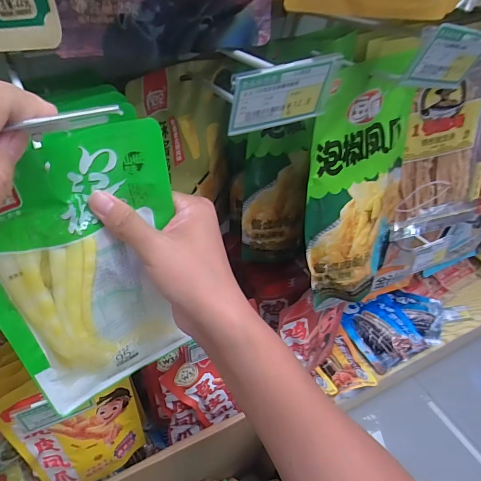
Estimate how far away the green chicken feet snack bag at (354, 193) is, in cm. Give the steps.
Edge pixels: (372, 59), (334, 300)
True span ≈ 27.9 cm
Span in the image = √((372 − 334)² + (300 − 59)²) = 244 px
Focal length ≈ 370 px
Depth = focal length × true span ÷ span in the image = 370 × 27.9 ÷ 244 = 42.3 cm
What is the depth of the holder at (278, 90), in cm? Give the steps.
Edge pixels: (232, 90), (342, 64)
True span ≈ 7.7 cm
Span in the image = √((342 − 232)² + (90 − 64)²) = 113 px
Depth = focal length × true span ÷ span in the image = 370 × 7.7 ÷ 113 = 25.2 cm
